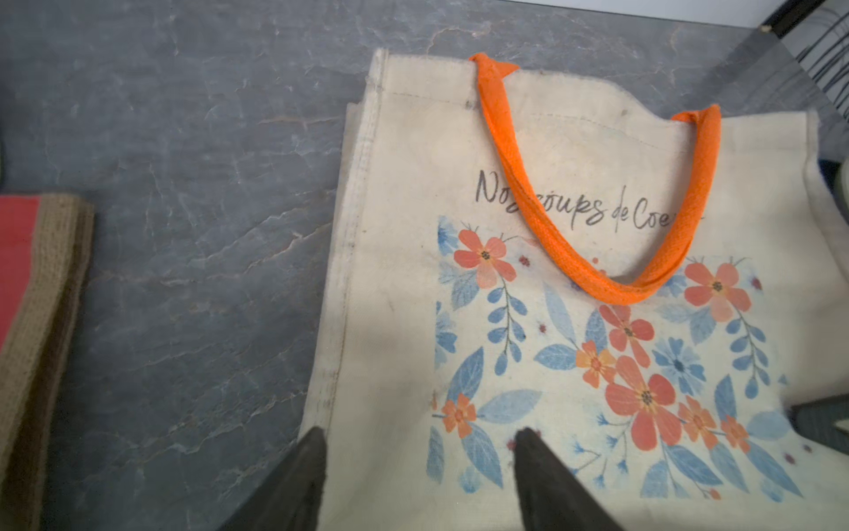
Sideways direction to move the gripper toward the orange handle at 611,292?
right
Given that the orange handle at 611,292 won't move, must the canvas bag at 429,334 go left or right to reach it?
right
